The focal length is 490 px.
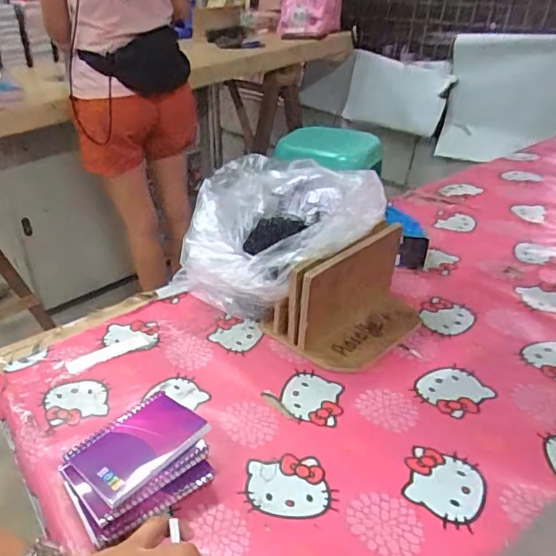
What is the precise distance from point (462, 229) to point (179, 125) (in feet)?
2.906

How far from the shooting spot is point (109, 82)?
1.247 meters

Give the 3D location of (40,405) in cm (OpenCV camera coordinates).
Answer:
(-29.4, 15.7, 55.0)

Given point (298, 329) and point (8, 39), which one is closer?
point (298, 329)

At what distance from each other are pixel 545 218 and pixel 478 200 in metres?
0.122

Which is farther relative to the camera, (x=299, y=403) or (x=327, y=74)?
(x=327, y=74)

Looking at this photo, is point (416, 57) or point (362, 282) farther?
point (416, 57)

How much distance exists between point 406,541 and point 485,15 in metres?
1.849

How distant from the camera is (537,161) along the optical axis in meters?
1.214

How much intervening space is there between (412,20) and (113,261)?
1.439 meters

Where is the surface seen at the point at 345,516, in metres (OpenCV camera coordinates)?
(0.063, 0.233, 0.470)

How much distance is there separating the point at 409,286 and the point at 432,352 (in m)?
0.146

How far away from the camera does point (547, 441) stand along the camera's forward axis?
0.562 m

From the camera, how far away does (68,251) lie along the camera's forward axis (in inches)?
70.37

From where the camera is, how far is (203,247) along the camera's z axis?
688 mm

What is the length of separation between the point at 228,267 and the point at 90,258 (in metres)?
1.337

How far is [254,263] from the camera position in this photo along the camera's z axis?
2.059 ft

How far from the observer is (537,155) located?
1.269 m

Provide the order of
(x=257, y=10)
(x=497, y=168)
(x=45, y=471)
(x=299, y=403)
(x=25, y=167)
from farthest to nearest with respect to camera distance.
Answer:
(x=257, y=10)
(x=25, y=167)
(x=497, y=168)
(x=299, y=403)
(x=45, y=471)

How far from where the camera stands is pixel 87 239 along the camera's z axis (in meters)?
1.763

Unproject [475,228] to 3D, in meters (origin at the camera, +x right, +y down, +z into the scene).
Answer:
(0.336, -0.078, 0.967)

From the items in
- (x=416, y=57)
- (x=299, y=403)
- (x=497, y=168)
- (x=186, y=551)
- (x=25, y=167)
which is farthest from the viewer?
(x=416, y=57)

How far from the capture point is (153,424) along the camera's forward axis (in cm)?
49.8
